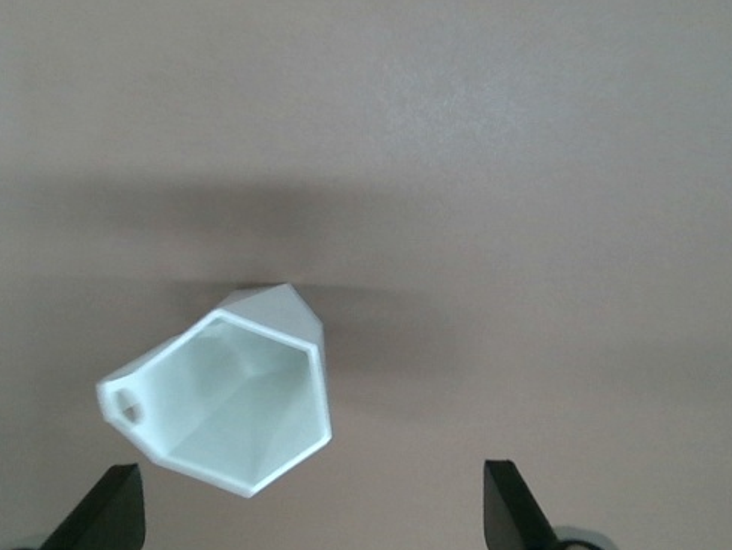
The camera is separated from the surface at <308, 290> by 34.5 centimetres.
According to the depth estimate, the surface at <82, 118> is 32.3 centimetres from the camera.
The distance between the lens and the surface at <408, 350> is 35.3 centimetres.
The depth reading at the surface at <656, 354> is 35.4 centimetres.
